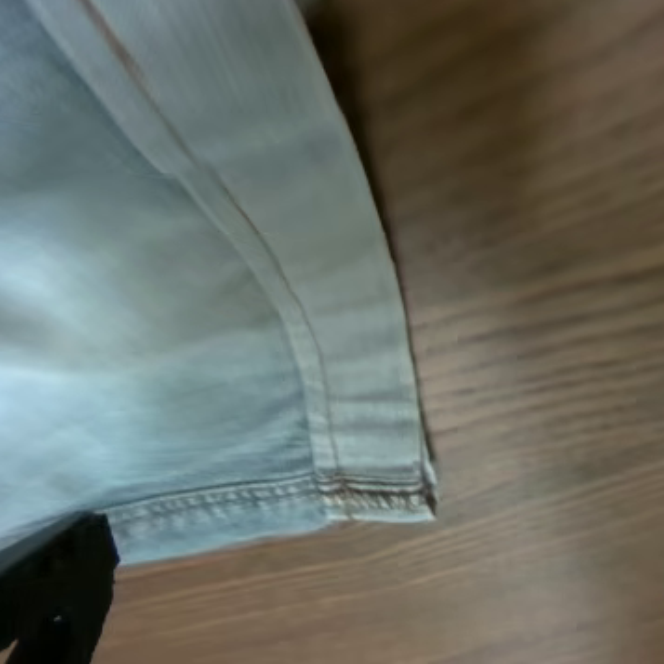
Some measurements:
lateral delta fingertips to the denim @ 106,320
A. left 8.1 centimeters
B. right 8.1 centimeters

A

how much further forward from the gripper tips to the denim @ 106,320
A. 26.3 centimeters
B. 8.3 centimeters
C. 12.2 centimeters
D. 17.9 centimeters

B

